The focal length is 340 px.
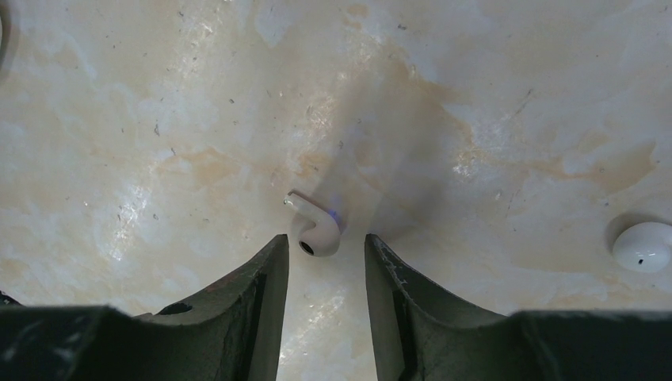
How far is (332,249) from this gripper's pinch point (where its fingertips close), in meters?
0.005

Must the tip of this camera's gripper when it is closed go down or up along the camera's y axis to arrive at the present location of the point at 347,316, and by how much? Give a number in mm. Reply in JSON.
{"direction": "down", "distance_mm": 41}

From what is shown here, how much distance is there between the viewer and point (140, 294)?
0.20 metres

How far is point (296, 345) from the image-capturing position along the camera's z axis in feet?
0.61

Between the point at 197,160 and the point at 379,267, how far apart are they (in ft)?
0.32

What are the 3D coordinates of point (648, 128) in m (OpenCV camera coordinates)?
(0.104, -0.021, 0.112)

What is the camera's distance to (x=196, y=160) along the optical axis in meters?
0.15

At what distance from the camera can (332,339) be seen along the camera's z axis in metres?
0.18

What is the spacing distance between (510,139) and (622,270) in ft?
0.23

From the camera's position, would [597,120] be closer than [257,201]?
Yes

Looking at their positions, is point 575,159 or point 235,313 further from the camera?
point 575,159

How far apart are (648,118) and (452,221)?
0.236ft

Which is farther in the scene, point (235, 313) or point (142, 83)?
point (142, 83)

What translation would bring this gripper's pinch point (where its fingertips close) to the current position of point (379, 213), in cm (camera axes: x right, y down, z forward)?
(2.2, -1.2, -0.4)

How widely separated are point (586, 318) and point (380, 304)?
0.222 ft

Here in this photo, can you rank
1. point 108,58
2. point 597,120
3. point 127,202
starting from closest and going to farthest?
point 597,120 → point 108,58 → point 127,202

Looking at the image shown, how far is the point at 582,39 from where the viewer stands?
107 mm

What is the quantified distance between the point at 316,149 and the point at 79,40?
110 mm

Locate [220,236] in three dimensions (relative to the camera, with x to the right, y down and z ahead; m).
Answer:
(-0.057, 0.022, 0.168)

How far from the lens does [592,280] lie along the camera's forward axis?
137 mm

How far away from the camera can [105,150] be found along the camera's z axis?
6.38 inches

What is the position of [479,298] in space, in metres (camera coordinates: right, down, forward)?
(0.063, 0.047, 0.151)

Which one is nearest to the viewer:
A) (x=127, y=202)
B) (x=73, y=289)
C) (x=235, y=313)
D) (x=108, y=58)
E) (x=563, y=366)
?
(x=563, y=366)

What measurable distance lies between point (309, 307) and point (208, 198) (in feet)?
0.24

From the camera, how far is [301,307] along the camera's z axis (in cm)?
17.5

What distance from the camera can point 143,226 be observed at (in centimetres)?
17.6

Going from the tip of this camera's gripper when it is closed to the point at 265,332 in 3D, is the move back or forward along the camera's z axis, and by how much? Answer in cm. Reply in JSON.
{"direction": "back", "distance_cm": 5.9}
